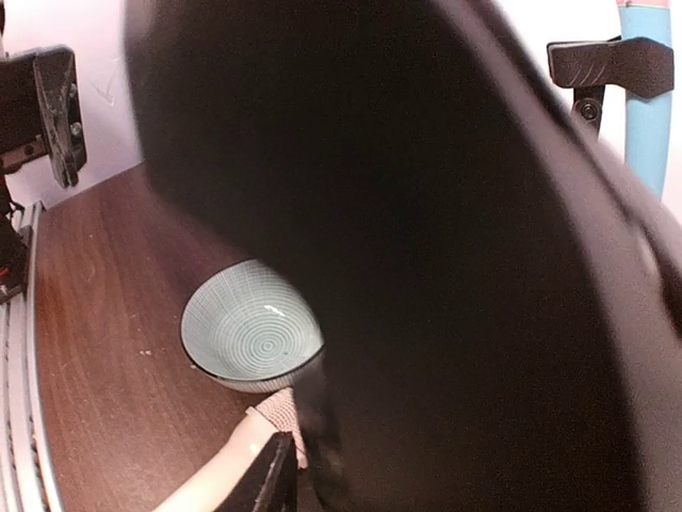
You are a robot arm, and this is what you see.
> Would pixel <108, 102> be more than 80 centimeters from the camera in this shot? Return a boolean.
False
> Looking at this photo, is pixel <597, 69> farther from the camera than pixel <127, 244>? Return a boolean.
False
> depth from camera for pixel <120, 475>
In cm, please.
19.1 centimeters.
> Give an estimate of the distance between pixel <101, 285> and pixel <127, 244>. In cm, please.
7.4 centimeters.
> I want to know how far pixel <64, 51> is from the camera. In cm, please.
11.8 centimeters.
> does the camera sit more than 62 centimeters from pixel <54, 293>
Return a boolean.
False
> If you measured straight from pixel <597, 69> to pixel <64, 51> with a ruler, what would you get, in cm?
28.5 centimeters.
> what's the real distance pixel <108, 102> to pixel <54, 293>
In cm, please.
42.1 centimeters.
